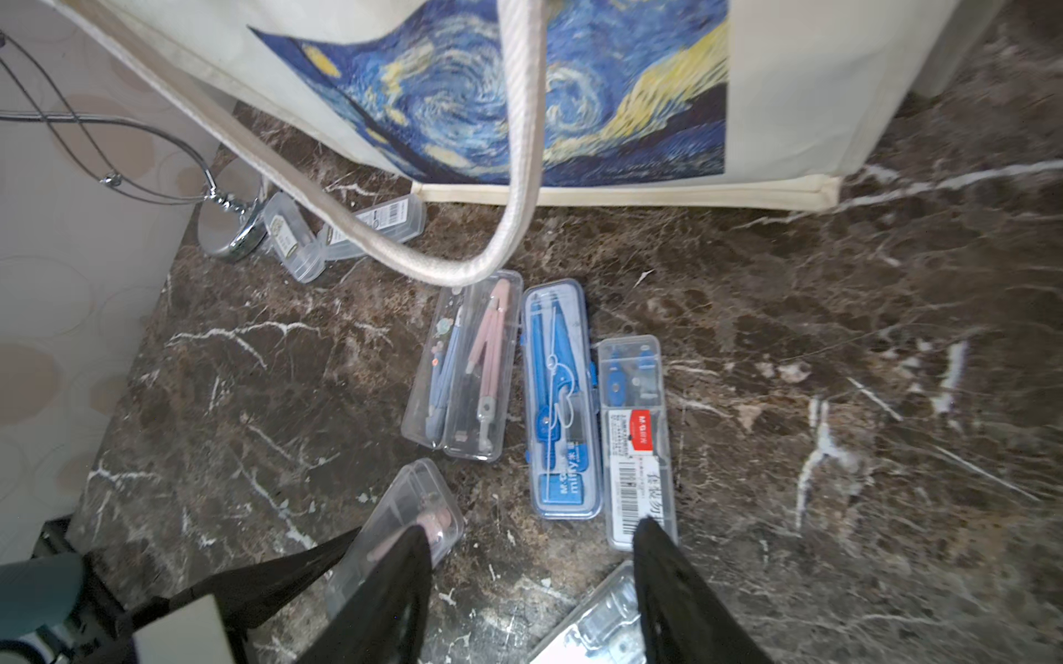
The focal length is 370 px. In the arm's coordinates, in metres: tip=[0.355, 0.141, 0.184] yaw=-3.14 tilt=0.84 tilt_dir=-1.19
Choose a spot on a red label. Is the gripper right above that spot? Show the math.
Red label: at (640, 416)
Spot straight below the gripper: (625, 491)
Gap right in the image ≈ 0.012 m
Gap up in the image ≈ 0.042 m
Image right, in the arm's axes = (cos(yaw), sin(yaw)) = (cos(-3.14), sin(-3.14)) = (-1.000, -0.002)
Image up, in the arm's axes = (-sin(yaw), cos(yaw)) = (0.002, -1.000)
Move = gap right × image right + gap up × image up = 0.012 × (-1.000, -0.002) + 0.042 × (0.002, -1.000) = (-0.012, -0.042) m
New position = tip + move = (0.355, 0.141) + (-0.012, -0.042) = (0.343, 0.099) m
Length of the move = √((-0.012)² + (-0.042)²) = 0.044 m
Lined up (within 0.02 m)? 0.044 ≥ 0.02, so no
